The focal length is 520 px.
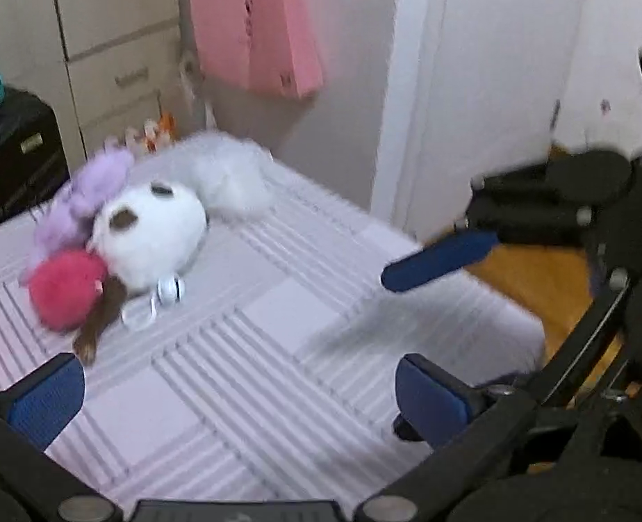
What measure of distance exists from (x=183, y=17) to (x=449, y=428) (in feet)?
4.39

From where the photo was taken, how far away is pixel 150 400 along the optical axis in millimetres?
298

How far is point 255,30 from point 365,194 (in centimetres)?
41.3

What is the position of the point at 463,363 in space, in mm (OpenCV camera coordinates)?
(99, 70, 342)

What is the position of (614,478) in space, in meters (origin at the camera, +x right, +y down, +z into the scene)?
(0.046, 0.032, 0.064)

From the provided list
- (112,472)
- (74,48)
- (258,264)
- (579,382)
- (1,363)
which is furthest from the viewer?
(74,48)

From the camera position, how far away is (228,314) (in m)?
0.36

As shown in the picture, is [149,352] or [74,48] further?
[74,48]

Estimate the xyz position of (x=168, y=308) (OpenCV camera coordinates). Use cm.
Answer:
(-10.7, 3.4, 35.4)

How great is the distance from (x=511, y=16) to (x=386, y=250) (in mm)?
967

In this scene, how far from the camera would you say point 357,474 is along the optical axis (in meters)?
0.28

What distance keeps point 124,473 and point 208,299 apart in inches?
5.66

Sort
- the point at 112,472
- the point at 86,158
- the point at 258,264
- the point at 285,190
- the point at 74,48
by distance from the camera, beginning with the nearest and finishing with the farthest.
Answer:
the point at 112,472 → the point at 258,264 → the point at 285,190 → the point at 74,48 → the point at 86,158

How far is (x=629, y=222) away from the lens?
0.622ft

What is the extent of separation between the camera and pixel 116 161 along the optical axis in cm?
35.4

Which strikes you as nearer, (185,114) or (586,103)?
(185,114)

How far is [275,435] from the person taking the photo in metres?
0.29

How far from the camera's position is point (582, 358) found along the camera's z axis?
0.16 metres

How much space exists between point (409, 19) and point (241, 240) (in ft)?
2.13

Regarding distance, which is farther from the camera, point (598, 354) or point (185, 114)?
point (185, 114)

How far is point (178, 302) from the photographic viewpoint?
0.36m

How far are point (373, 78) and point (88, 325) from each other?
77.3cm

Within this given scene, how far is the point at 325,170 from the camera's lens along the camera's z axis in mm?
1156
